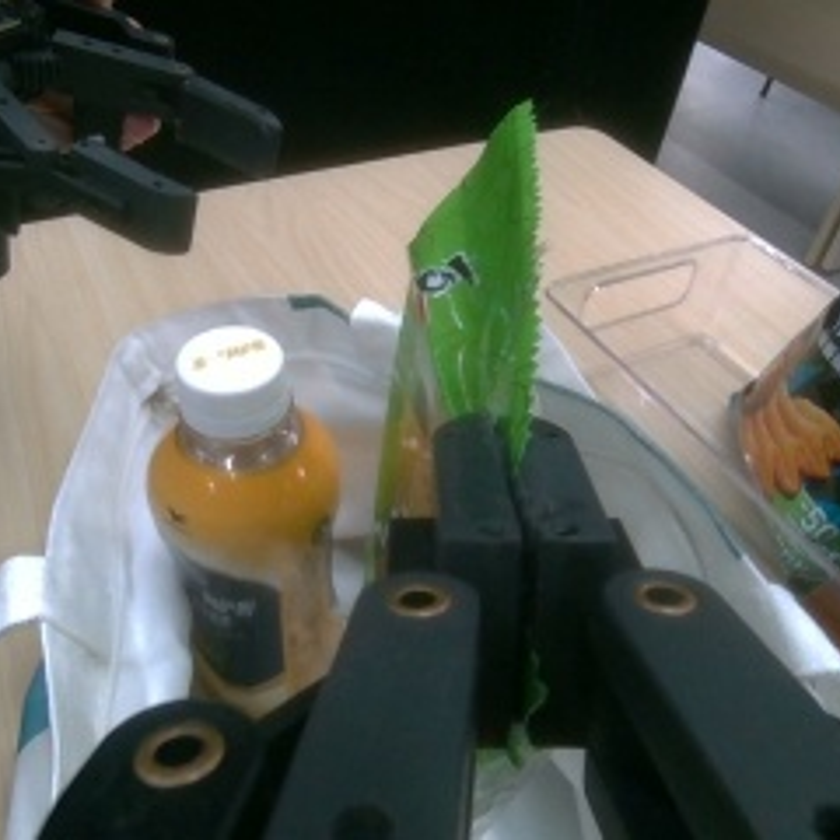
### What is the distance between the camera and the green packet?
About 0.126 meters

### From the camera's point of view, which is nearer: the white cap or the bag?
The white cap

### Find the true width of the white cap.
About 0.029 meters

